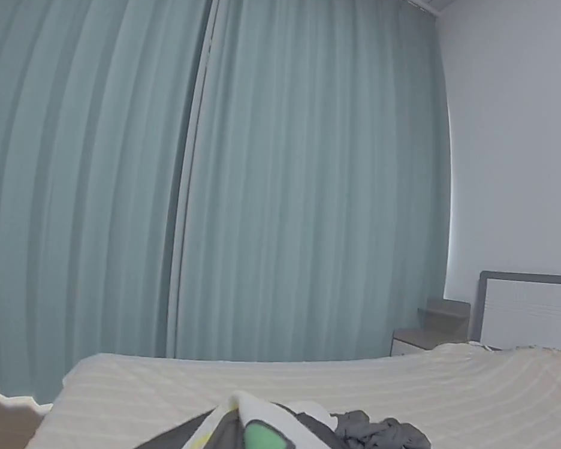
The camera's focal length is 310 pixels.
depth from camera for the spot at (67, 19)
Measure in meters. Measured from the camera, the spot at (67, 19) is 1.222 m away.
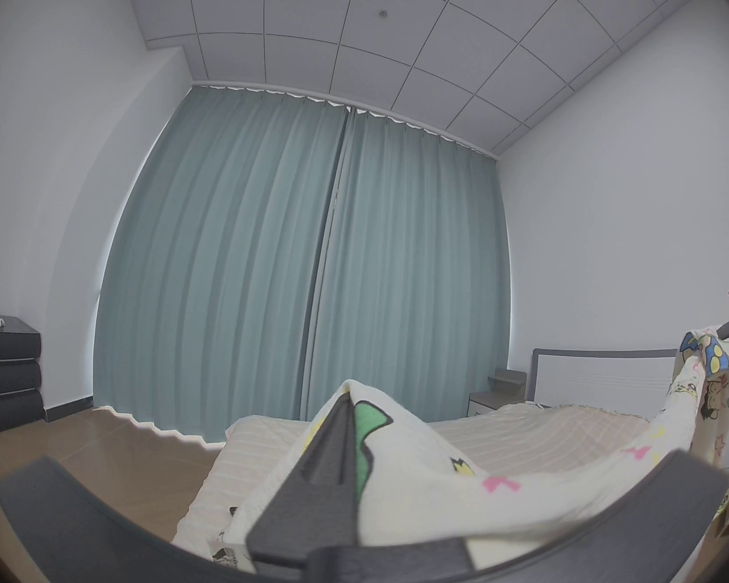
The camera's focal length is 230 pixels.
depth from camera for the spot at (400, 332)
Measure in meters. Measured from the camera, the spot at (400, 332) is 1.586 m away.
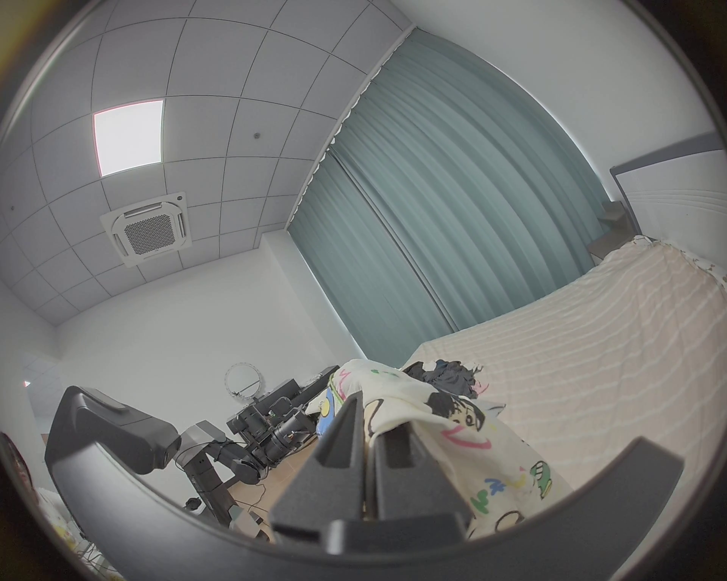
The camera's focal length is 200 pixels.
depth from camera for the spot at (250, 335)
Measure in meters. Measured from the camera, the spot at (250, 335) is 2.562 m away.
